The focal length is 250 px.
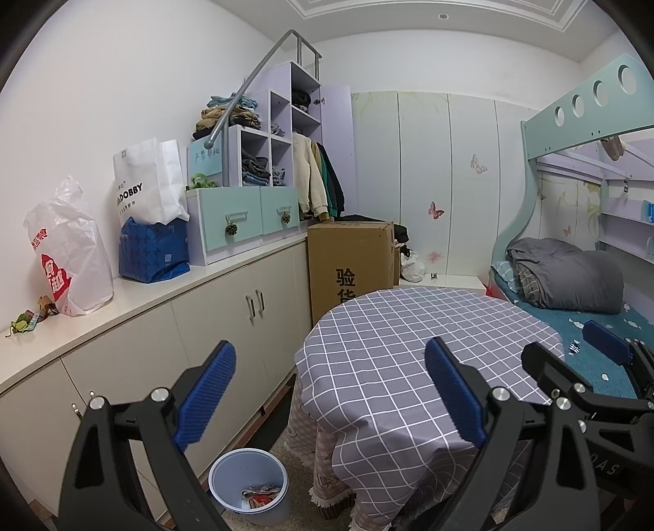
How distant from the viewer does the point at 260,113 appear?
1140mm

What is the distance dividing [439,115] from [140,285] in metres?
2.115

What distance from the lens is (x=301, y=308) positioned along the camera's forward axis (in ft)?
4.660

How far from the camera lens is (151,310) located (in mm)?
550

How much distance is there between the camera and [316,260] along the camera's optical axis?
1407 mm

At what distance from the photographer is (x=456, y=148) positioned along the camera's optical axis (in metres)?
1.551

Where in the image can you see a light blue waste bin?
(249, 486)

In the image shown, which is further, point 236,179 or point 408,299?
point 236,179

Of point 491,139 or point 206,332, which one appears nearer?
point 206,332

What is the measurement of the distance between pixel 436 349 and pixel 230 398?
39.22 inches

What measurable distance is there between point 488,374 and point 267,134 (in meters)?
1.357

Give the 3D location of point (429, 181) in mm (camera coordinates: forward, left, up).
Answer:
(1707, -760, 695)

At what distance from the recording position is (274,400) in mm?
1176

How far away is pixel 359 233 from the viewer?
50.59 inches

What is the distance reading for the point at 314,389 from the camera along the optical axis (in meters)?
0.377

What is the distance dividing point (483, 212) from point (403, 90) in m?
1.154

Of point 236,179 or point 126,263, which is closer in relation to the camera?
point 126,263

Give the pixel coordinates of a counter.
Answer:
[151, 291]

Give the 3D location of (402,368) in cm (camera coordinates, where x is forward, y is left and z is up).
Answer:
(39.8, -12.6, -16.4)

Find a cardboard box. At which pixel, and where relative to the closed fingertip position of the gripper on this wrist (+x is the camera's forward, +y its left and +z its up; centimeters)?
(352, 262), offset (121.1, -12.4, 9.3)

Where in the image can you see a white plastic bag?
(70, 253)
